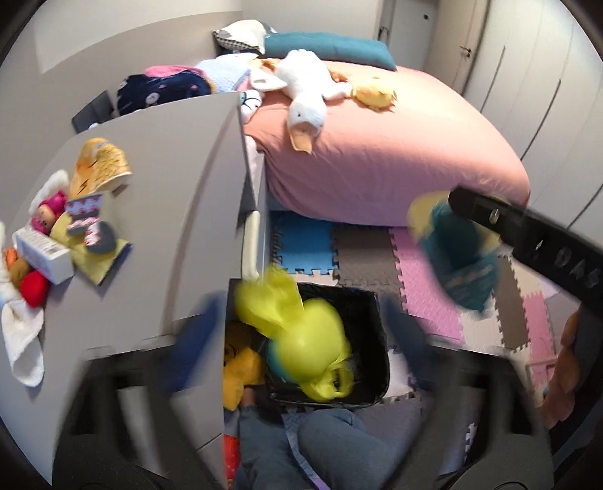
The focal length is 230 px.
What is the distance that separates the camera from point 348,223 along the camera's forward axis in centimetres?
112.0

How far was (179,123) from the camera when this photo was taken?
0.277 m

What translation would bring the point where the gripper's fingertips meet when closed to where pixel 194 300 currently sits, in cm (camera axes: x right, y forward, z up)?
(-10.0, 6.4, -2.1)

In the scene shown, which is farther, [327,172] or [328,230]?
[328,230]

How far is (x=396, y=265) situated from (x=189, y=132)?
0.978m

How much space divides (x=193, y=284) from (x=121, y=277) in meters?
0.069

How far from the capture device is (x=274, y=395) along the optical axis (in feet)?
1.732

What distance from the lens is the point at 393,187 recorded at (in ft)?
2.897

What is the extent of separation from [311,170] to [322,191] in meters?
0.113

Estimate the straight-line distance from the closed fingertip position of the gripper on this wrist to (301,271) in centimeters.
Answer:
86.8

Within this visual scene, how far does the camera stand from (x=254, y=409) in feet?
2.015

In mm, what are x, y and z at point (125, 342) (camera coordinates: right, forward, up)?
(-128, 119, -74)

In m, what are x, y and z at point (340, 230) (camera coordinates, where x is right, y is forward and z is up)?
(0.177, 1.099, 0.043)

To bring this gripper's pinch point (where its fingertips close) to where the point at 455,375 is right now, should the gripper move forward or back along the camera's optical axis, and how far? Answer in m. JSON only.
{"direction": "back", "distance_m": 0.075}

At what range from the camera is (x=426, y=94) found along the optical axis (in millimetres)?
1170

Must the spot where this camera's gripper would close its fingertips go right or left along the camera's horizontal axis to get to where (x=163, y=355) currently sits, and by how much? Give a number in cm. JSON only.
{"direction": "left", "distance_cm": 5.0}

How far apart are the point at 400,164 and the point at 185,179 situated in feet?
2.626

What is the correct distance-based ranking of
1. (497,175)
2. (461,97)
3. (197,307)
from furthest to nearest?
(461,97)
(497,175)
(197,307)

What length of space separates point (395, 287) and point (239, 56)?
1.658 m

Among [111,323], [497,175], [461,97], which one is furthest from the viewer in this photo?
[461,97]

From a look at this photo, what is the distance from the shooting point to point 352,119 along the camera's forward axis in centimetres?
83.4

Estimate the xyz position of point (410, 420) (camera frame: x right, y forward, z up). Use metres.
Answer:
(0.414, 0.620, -0.693)

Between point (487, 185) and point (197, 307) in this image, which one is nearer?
point (197, 307)

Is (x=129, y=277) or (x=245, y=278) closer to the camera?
(x=129, y=277)

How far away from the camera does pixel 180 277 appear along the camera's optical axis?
0.551 feet

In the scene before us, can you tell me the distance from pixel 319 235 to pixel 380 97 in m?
0.722

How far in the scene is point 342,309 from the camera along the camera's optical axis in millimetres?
800
